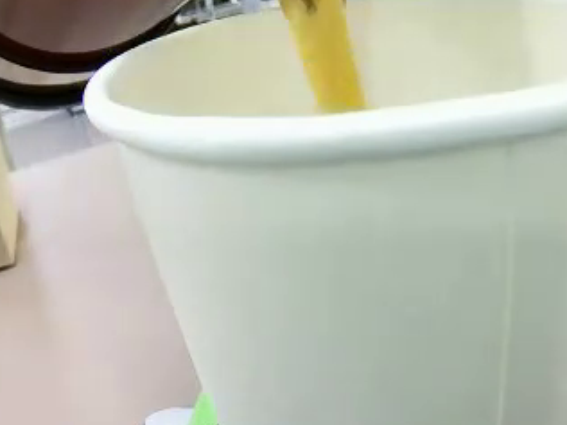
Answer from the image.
pixel x=61, y=390 camera distance: 34.9cm
camera depth of pixel x=121, y=384: 34.5cm
distance pixel x=61, y=390 to pixel x=67, y=228: 26.7cm
